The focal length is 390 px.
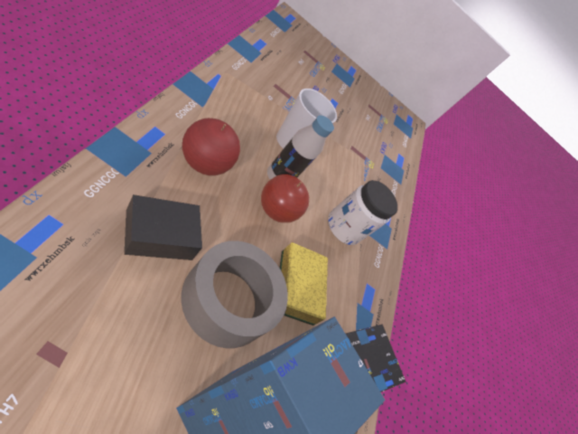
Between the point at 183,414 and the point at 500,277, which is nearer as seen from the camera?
the point at 183,414

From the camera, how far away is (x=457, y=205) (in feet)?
7.969

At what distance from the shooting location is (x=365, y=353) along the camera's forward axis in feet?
1.532

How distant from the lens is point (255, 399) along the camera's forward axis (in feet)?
0.909

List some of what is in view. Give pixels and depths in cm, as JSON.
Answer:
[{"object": "bottle", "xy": [302, 148], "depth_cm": 56.8}, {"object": "box", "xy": [290, 391], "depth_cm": 24.9}, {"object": "sponge", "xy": [304, 283], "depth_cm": 51.9}]

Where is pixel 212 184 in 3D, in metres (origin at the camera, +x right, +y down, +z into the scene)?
(-0.110, -0.046, 0.560)

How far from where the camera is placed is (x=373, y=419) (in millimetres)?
502

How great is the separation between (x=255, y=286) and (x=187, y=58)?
1562 mm

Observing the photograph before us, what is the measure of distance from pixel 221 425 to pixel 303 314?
0.646 feet

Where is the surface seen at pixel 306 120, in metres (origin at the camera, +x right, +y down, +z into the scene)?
(0.028, -0.155, 0.626)

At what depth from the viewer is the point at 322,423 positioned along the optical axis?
249 millimetres

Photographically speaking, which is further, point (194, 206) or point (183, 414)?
point (194, 206)

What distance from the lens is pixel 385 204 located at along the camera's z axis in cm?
58.7

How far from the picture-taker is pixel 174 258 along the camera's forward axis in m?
0.467

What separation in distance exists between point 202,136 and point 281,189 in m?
0.127

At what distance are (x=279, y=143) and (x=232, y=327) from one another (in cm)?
37.4

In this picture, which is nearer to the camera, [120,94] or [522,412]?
[120,94]

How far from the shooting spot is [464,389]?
5.316 ft
